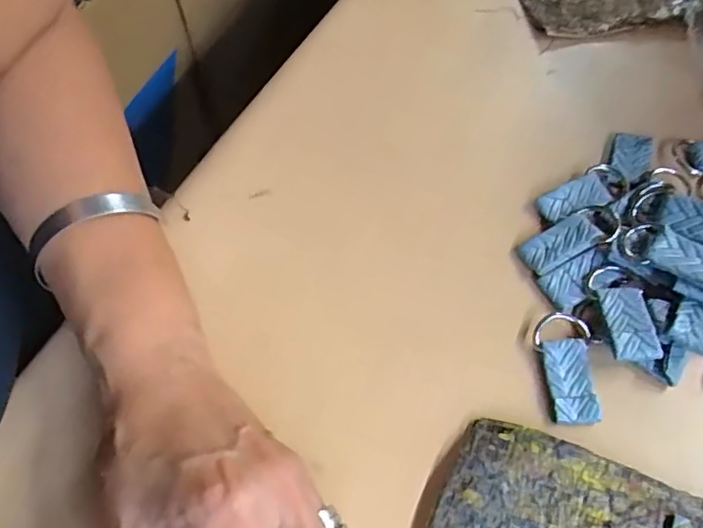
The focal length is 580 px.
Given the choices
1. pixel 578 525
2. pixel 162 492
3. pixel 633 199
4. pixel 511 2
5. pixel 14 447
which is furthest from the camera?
pixel 511 2

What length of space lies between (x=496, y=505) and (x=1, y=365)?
217 mm

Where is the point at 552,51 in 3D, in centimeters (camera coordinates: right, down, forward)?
(12.7, -13.5, 37.0)

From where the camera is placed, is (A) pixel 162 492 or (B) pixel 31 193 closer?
(A) pixel 162 492

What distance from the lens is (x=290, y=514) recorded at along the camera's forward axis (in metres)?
0.188

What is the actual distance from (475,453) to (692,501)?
0.083 meters

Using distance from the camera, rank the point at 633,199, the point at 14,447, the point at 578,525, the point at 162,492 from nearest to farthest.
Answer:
the point at 162,492
the point at 578,525
the point at 14,447
the point at 633,199

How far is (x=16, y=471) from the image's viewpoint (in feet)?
0.802

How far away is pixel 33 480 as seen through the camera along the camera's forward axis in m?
0.243

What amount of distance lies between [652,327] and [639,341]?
0.033ft

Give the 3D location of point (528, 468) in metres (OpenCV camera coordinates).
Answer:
(0.070, 0.081, 0.231)

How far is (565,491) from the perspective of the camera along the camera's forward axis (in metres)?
0.228

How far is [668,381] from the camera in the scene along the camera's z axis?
254 millimetres

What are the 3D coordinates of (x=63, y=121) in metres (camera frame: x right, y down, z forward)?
(-0.122, -0.061, 0.247)

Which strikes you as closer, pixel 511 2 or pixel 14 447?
pixel 14 447

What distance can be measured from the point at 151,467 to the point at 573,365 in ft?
0.582

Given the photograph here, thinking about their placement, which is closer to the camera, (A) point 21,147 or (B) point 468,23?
(A) point 21,147

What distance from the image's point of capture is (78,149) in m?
0.247

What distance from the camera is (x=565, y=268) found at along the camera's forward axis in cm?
28.0

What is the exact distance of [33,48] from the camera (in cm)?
24.5

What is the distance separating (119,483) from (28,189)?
0.127 m

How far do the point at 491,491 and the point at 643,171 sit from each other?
18.7 cm

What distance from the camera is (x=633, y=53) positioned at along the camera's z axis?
366mm
